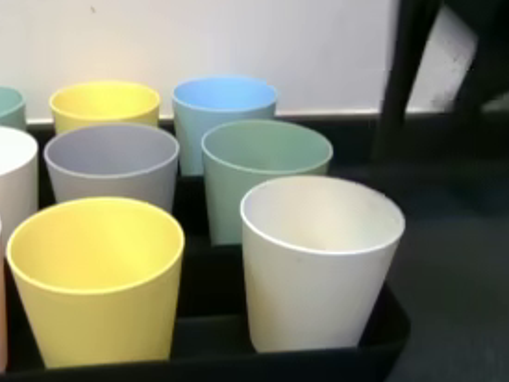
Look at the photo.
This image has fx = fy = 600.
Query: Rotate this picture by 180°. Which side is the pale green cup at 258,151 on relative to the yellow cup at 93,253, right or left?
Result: Left.
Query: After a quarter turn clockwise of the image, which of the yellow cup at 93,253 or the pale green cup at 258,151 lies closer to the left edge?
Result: The yellow cup.
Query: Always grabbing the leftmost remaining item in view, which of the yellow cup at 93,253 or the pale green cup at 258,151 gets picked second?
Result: The pale green cup.
